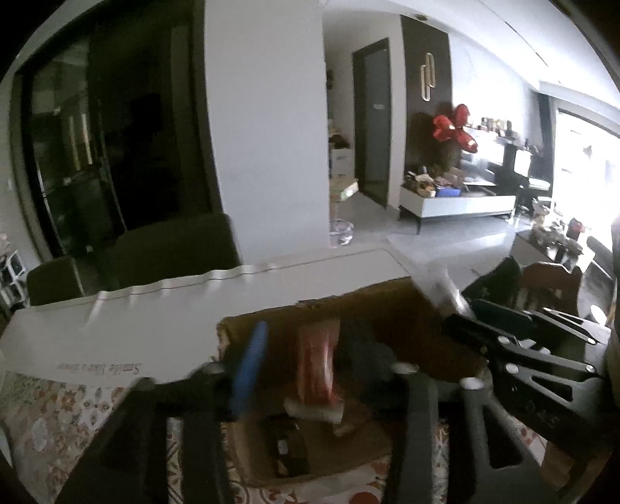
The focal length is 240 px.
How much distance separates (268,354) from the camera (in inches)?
9.12

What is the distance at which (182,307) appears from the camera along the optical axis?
0.430 meters

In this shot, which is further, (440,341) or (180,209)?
(180,209)

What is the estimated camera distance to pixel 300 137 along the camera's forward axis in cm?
110.2

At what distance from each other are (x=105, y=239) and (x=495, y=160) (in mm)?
4229

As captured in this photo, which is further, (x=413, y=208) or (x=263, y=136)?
(x=413, y=208)

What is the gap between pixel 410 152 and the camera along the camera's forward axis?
2057 mm

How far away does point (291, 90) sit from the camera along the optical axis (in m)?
0.950

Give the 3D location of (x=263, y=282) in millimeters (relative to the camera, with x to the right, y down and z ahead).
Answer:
(-92, 38, 491)

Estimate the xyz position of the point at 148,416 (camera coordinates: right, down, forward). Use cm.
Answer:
(-5.2, 5.0, 5.3)

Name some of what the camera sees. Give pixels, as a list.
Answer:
- red snack packet (316, 365)

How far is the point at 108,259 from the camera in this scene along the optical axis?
3.945 ft

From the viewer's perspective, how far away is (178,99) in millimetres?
926

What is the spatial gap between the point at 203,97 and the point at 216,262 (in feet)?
2.869

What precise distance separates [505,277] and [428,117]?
2258 millimetres

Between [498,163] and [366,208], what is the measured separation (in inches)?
83.94

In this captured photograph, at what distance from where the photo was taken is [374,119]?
8.335 ft

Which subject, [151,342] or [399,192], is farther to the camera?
[399,192]
